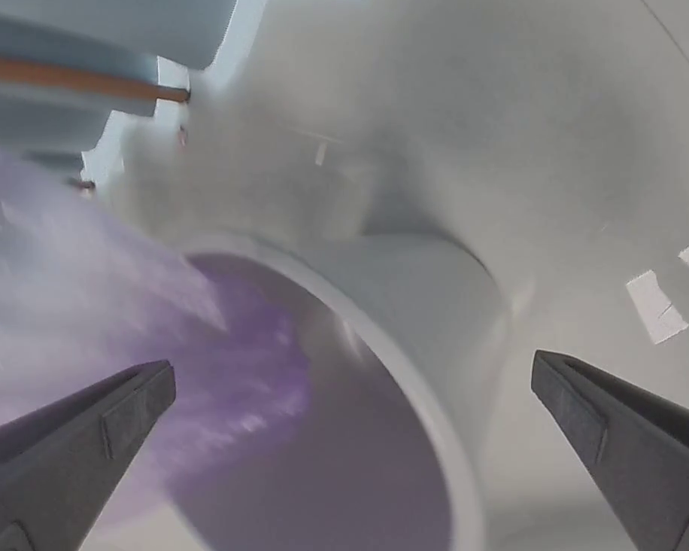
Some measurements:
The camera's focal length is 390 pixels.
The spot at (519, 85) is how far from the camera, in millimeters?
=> About 296mm from the camera.
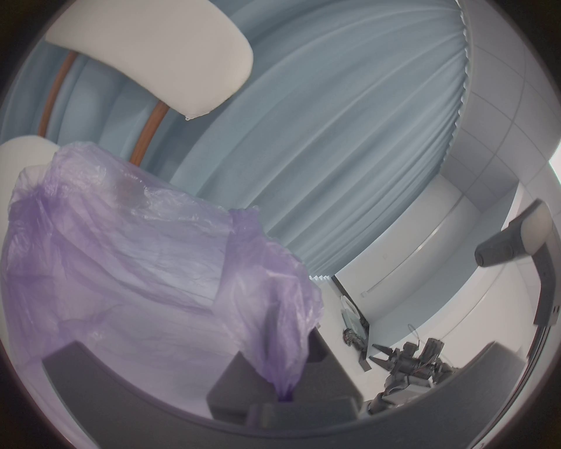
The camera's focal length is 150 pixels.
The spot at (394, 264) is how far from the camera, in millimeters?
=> About 2010mm from the camera.
